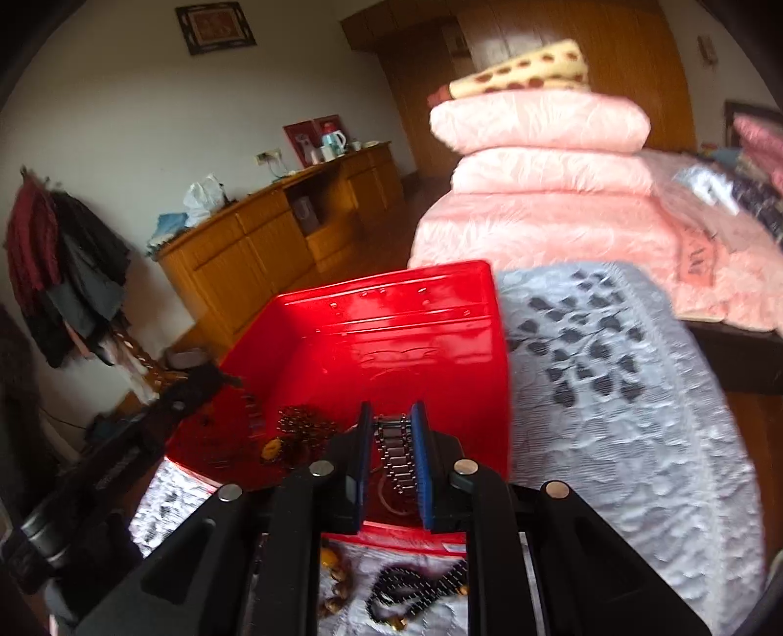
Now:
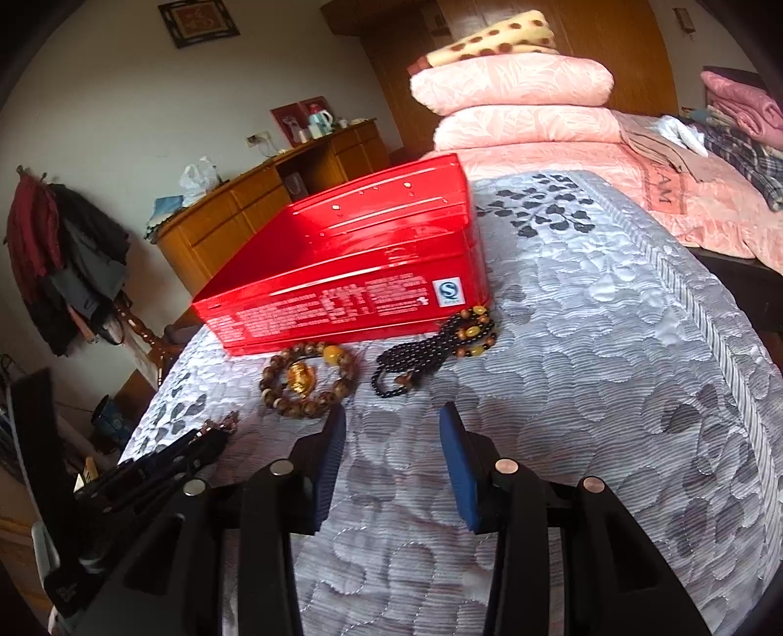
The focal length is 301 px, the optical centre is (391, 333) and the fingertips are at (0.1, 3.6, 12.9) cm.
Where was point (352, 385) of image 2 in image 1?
[344, 601]
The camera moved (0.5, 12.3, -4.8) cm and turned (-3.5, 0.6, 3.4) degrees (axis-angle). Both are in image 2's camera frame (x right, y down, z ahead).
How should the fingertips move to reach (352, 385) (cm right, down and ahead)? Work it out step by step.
Same point in image 1: (344, 601)
Lens distortion: too large to triangulate
Estimated depth ≈ 18.6 cm
Right of the camera = (x − centre x) × depth ÷ focal length = (352 − 391) × 18.6 ÷ 301 = -2.4 cm
Down from the camera = (y − centre y) × depth ÷ focal length = (385 − 333) × 18.6 ÷ 301 = 3.2 cm
Offset = (right, down, depth) − fingertips = (-2.4, 3.2, 18.6) − (0.1, 3.6, 12.9) = (-2.5, -0.4, 5.7) cm
Between the fingers? no
